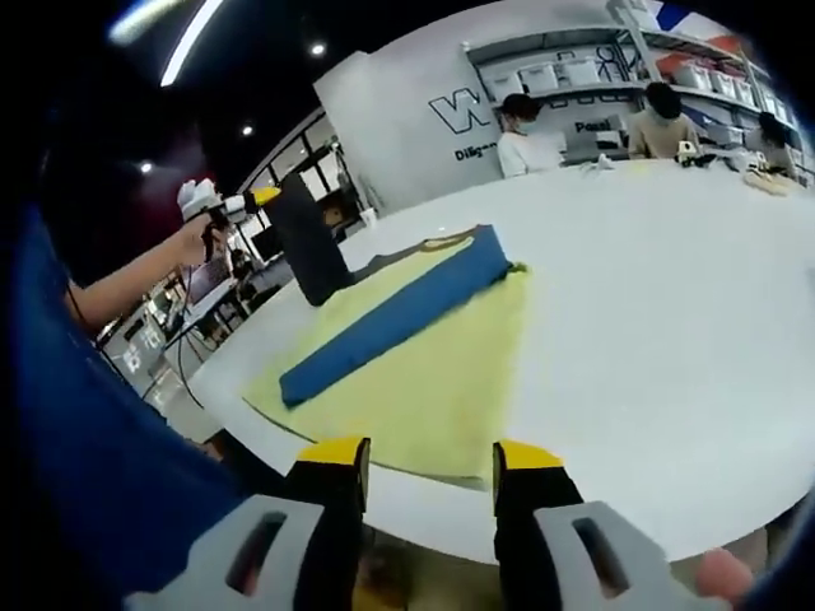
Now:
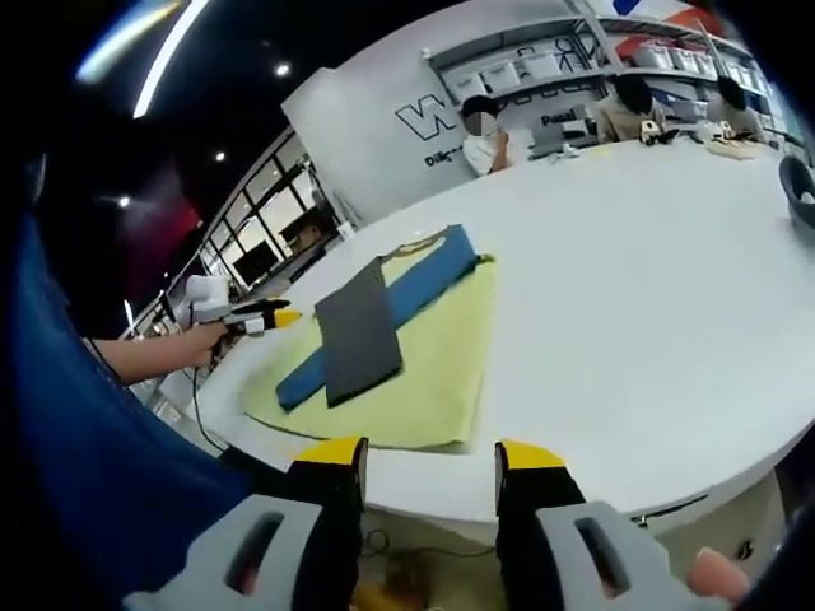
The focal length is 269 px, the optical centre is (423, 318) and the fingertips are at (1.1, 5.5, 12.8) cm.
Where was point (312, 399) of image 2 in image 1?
[318, 398]
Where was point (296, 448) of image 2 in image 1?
[298, 449]
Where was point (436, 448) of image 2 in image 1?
[452, 479]
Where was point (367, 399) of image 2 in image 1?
[378, 406]
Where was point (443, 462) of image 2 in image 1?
[458, 494]
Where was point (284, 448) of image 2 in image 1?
[286, 448]
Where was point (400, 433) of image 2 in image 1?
[413, 453]
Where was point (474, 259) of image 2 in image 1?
[505, 265]
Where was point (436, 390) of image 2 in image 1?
[455, 408]
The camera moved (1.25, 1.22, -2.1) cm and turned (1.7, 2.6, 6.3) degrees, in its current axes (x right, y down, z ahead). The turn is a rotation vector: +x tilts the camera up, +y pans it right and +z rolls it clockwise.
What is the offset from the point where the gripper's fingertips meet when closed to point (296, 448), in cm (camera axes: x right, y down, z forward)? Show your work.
Match in image 1: (298, 449)
Lens distortion: too large to triangulate
Depth by eye: about 21.6 cm
Right of the camera: about -12.3 cm
Down from the camera: about 12.6 cm
From the fingertips = (right, down, depth) - fingertips = (-12.3, 12.6, 21.6) - (1.1, 5.5, 12.8) = (-13.4, 7.1, 8.8) cm
Between the fingers? no
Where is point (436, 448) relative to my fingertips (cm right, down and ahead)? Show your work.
Match in image 1: (452, 479)
Lens distortion: too large to triangulate
Depth by eye: about 15.9 cm
Right of the camera: about 0.8 cm
Down from the camera: about 8.4 cm
From the fingertips = (right, down, depth) - fingertips = (0.8, 8.4, 15.9) - (1.1, 5.5, 12.8) = (-0.3, 2.9, 3.1) cm
Between the fingers? no
